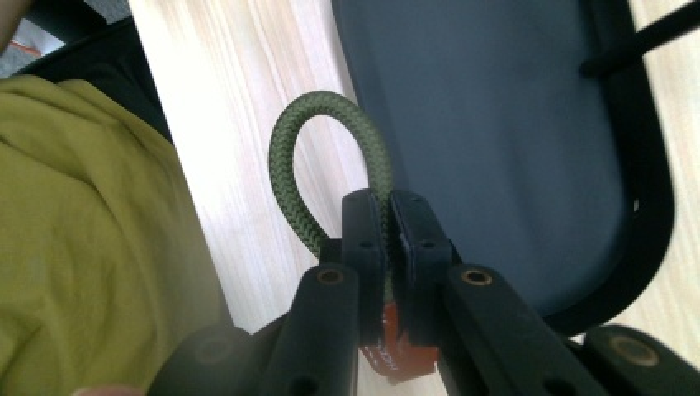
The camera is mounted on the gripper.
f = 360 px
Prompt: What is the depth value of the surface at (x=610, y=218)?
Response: ~0.227 m

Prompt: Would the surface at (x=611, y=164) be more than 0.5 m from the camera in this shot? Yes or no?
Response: No

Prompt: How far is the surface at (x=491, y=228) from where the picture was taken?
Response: ~0.235 m

